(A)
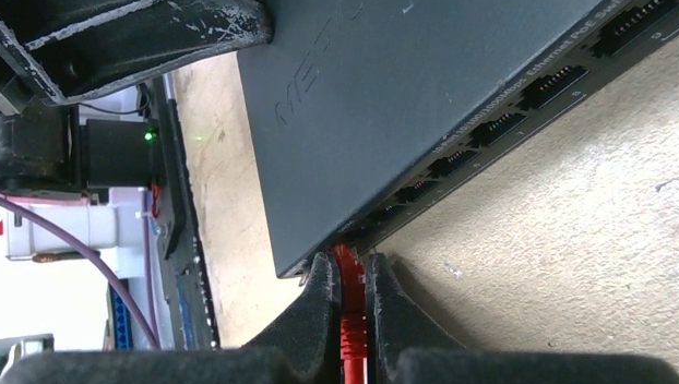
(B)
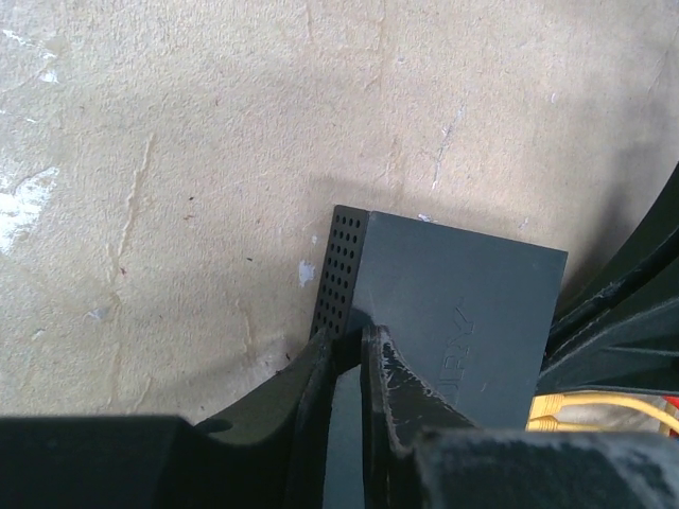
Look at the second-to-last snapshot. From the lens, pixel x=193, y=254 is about 0.377 m away.
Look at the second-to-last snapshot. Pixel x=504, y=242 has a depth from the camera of 0.111 m.
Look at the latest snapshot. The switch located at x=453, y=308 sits 0.162 m from the camera.
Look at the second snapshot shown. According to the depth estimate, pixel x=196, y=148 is 0.141 m from the camera.
